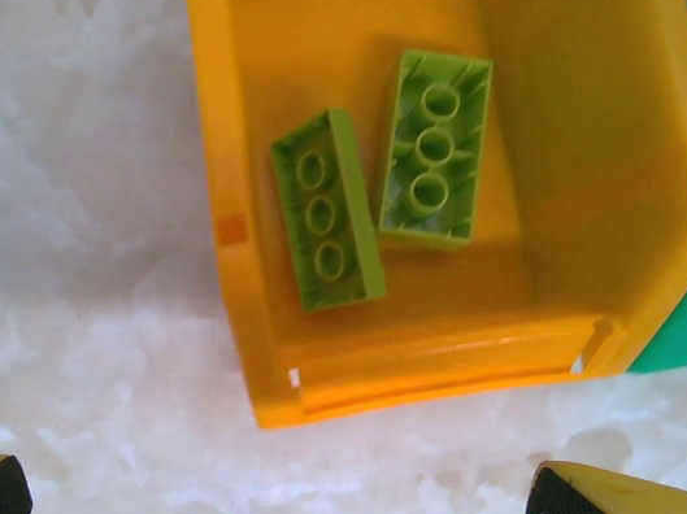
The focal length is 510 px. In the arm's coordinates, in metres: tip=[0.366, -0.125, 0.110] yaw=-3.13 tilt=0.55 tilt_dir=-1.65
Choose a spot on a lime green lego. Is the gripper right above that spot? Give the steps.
Lime green lego: at (322, 190)
Spot straight below the gripper: (264, 428)
Gap right in the image ≈ 0.020 m
Gap up in the image ≈ 0.079 m
Image right, in the arm's axes = (cos(yaw), sin(yaw)) = (cos(-3.13), sin(-3.13)) = (-1.000, -0.012)
Image up, in the arm's axes = (-sin(yaw), cos(yaw)) = (0.012, -1.000)
Move = gap right × image right + gap up × image up = 0.020 × (-1.000, -0.012) + 0.079 × (0.012, -1.000) = (-0.019, -0.079) m
New position = tip + move = (0.366, -0.125) + (-0.019, -0.079) = (0.347, -0.204) m
Distance to move = √((-0.019)² + (-0.079)²) = 0.081 m
Lined up (within 0.02 m)? 0.081 ≥ 0.02, so no
